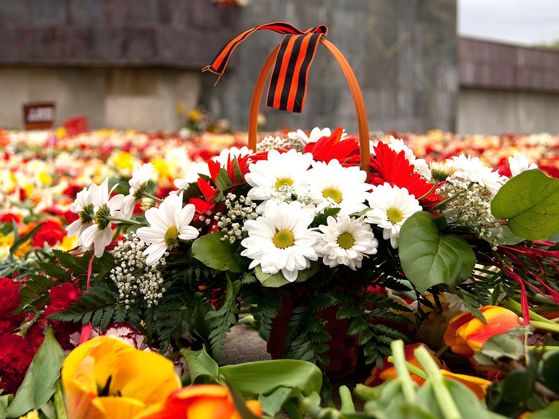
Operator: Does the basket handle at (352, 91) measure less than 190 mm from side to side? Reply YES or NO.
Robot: YES
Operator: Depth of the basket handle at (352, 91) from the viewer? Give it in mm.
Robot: The depth is 822 mm.
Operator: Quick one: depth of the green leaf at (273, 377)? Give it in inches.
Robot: About 29 in from the camera.
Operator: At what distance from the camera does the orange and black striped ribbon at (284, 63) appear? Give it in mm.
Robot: About 826 mm from the camera.
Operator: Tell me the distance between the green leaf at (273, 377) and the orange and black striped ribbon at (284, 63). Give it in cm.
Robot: 25 cm
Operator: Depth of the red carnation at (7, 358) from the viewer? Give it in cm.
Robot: I'd say 79 cm.
